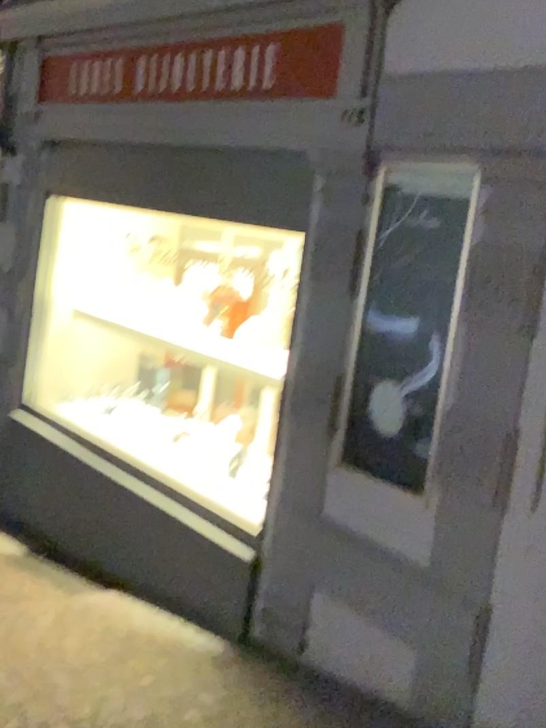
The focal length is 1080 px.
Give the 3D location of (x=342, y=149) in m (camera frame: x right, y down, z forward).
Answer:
(0.26, -0.81, 4.07)

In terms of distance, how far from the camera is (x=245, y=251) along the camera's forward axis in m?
4.54

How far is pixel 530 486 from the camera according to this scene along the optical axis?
10.6ft

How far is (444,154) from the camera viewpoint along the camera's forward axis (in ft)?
11.7

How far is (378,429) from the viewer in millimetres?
3842

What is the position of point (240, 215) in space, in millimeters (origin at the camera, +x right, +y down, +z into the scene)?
(-141, -640, 4637)

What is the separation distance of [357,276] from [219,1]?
1498 millimetres

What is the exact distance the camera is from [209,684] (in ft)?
12.6

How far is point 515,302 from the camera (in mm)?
3346

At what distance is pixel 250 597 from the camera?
169 inches

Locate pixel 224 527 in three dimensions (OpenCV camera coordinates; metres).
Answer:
(-0.22, 0.72, 4.88)

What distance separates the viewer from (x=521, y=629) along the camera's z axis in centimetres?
321

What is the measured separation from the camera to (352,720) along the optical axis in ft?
11.5
